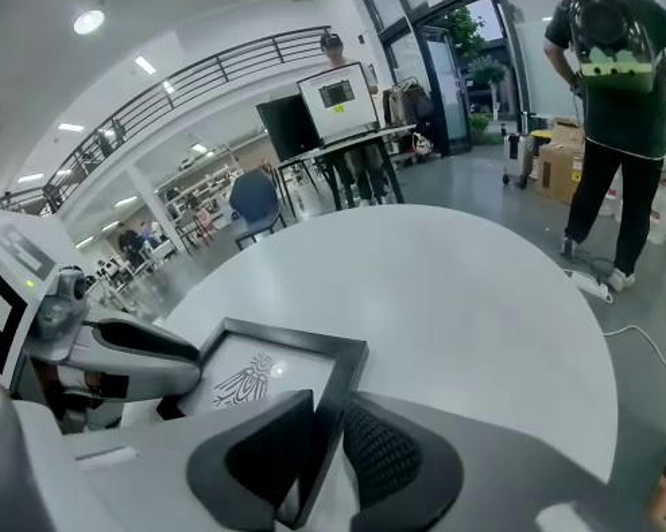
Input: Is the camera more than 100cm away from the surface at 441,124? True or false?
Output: True
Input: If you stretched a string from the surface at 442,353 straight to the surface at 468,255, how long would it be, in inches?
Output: 4.9in
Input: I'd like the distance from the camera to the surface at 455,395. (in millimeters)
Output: 105mm
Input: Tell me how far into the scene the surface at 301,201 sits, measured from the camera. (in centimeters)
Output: 350.0cm
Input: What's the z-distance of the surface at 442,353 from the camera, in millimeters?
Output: 132mm
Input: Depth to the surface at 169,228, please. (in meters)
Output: 4.206m
